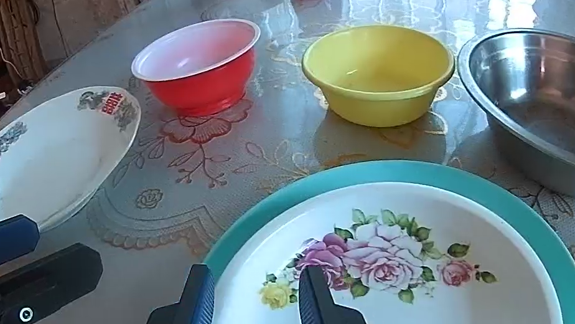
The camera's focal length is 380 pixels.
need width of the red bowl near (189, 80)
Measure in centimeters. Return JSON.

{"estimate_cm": 8.8}

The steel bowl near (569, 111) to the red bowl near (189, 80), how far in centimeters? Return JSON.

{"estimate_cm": 30.0}

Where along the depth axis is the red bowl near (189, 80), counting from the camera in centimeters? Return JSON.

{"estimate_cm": 28.2}

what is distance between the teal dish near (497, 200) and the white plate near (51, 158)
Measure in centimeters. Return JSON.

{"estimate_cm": 36.0}

